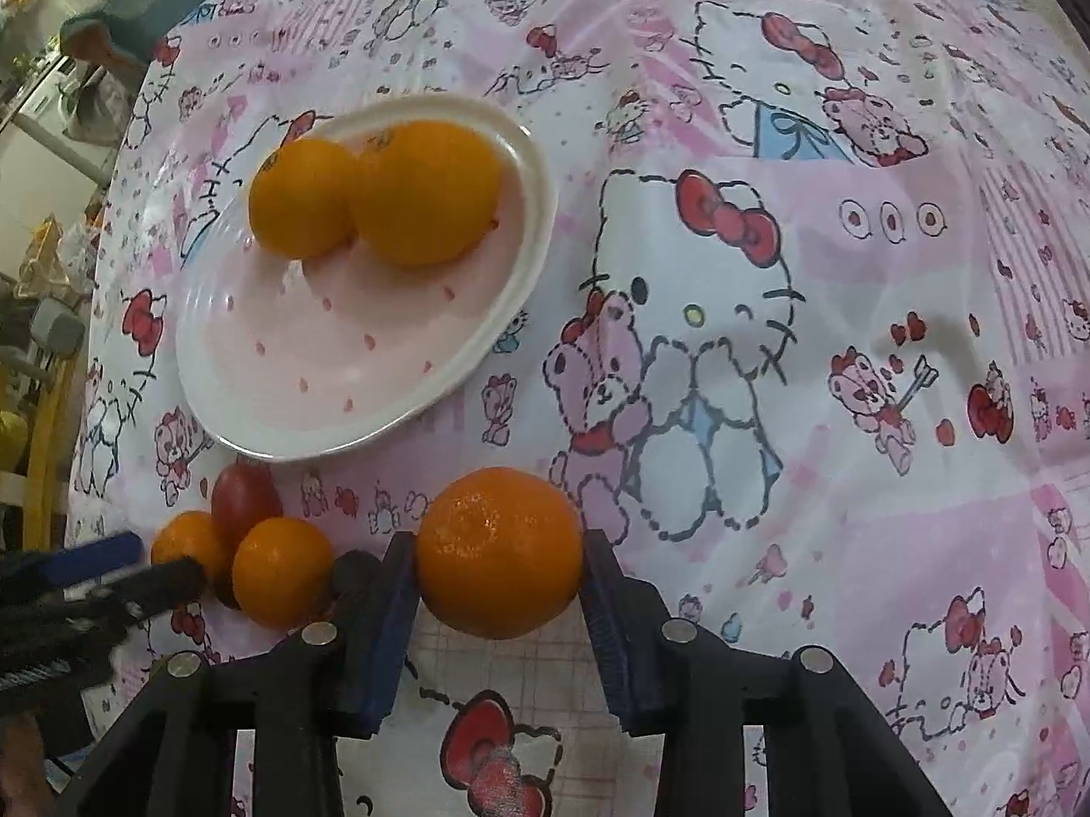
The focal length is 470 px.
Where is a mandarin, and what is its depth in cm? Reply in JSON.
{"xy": [499, 542], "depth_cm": 10.0}
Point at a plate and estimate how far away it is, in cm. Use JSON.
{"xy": [298, 359], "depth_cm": 20.6}
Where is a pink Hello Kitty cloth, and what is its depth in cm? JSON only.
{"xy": [817, 348], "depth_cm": 14.0}
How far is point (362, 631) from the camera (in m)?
0.077
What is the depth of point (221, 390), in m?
0.195
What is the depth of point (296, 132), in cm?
25.0
